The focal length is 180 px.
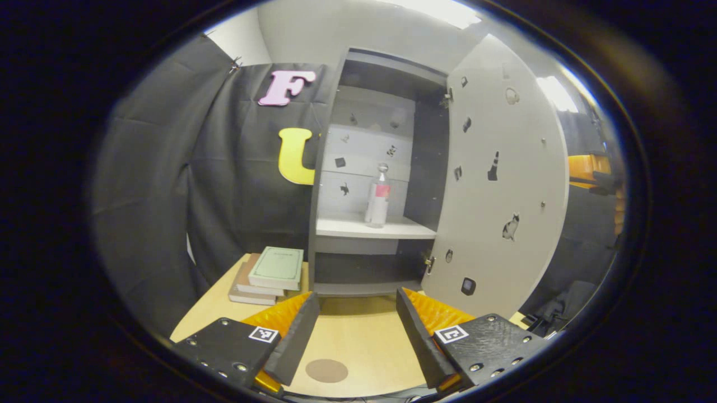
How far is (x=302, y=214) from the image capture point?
2.943 feet

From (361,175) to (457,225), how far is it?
17.82 inches

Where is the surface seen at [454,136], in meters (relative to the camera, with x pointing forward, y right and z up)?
(0.450, 0.299, 0.235)

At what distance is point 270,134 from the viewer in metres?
0.814

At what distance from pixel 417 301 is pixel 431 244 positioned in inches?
18.35

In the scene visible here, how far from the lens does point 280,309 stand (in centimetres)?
10.3

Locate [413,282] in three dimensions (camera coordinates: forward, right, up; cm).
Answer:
(54.1, 19.7, -30.7)

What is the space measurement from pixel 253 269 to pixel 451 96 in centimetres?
97.1

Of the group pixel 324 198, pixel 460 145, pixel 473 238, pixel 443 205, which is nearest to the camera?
pixel 473 238

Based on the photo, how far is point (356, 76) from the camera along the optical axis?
541 mm

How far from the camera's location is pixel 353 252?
768 mm

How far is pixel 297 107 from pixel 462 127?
859mm

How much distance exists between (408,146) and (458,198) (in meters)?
0.437

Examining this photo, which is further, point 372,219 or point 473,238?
point 372,219

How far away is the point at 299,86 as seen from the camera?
831mm

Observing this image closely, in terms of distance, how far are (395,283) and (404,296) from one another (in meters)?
0.466

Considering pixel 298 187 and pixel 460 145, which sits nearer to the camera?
pixel 460 145

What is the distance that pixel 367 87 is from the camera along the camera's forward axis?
653 mm

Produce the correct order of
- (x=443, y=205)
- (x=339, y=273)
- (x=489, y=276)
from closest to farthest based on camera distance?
(x=489, y=276) < (x=443, y=205) < (x=339, y=273)

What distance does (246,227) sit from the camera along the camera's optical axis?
0.831 m

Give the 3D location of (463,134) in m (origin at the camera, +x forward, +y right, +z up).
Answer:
(0.406, 0.305, 0.226)

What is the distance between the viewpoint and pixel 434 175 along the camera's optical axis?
1.868 feet

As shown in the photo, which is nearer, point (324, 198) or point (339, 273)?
point (339, 273)
